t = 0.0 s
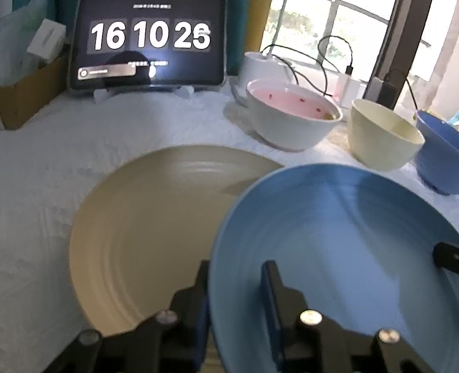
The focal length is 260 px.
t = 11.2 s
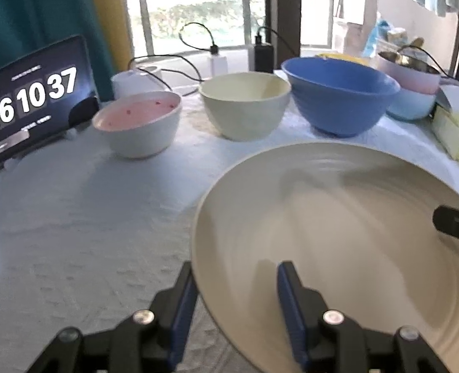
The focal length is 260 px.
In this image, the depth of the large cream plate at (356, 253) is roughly 0.152 m.
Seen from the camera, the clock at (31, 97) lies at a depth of 0.337 m.
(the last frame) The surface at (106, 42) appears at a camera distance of 0.384 m.
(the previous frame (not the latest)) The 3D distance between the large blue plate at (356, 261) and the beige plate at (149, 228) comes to 0.144 m.
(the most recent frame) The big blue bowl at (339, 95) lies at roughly 0.257 m from the camera.
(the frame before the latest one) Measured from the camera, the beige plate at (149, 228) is 0.181 m away.
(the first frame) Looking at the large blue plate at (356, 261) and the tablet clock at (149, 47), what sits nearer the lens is the large blue plate.
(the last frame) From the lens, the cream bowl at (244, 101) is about 0.273 m away.
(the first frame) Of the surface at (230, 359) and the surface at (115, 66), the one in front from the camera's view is the surface at (230, 359).
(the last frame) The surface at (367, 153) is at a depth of 0.189 m.
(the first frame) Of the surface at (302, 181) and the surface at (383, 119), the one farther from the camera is the surface at (383, 119).
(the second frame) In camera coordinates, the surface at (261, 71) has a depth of 0.432 m.
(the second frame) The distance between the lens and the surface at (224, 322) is 0.094 m.
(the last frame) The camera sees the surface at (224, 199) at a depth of 0.156 m.
